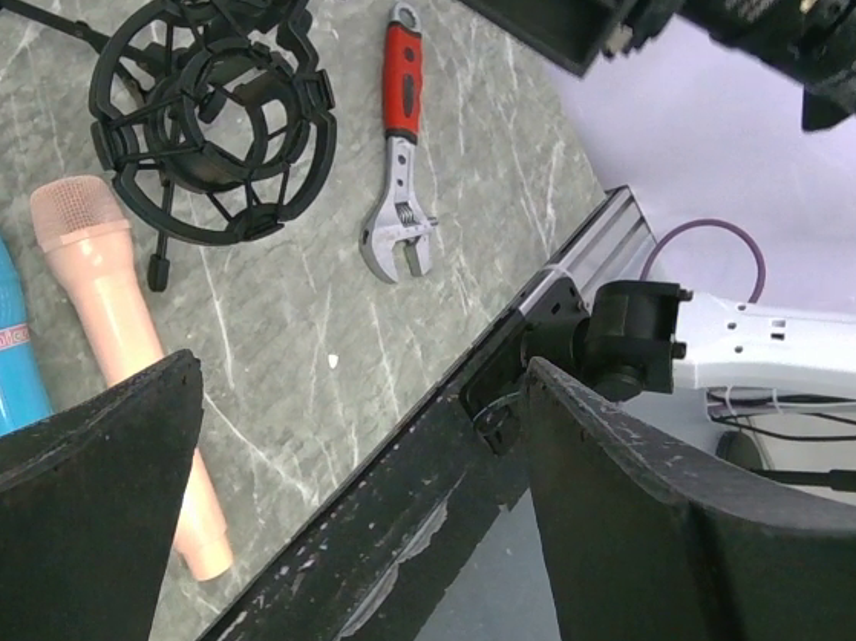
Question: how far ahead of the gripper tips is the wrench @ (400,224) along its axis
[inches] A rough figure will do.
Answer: 11 in

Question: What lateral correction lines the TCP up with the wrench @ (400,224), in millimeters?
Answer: right: 14 mm

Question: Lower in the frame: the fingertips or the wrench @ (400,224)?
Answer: the fingertips

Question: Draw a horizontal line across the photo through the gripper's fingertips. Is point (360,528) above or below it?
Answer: below

